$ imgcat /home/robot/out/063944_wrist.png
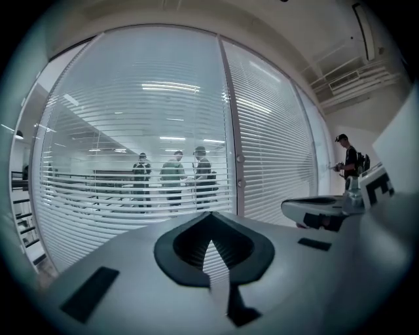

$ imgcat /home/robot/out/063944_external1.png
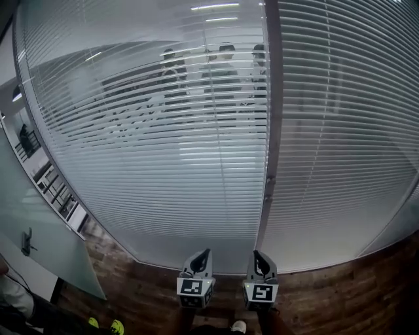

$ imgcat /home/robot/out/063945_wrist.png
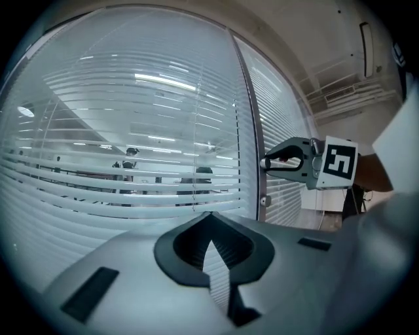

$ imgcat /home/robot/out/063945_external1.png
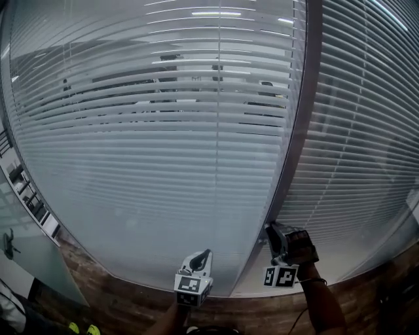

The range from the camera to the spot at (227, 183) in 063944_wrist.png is 37.7 centimeters.
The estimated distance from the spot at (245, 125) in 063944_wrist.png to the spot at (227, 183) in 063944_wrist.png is 27.6 centimeters.
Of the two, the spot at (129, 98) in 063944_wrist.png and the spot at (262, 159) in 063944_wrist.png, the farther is the spot at (262, 159) in 063944_wrist.png.
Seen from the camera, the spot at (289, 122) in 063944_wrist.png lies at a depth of 57.7 centimeters.
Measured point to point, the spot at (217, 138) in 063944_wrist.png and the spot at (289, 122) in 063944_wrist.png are 62.8 centimeters apart.
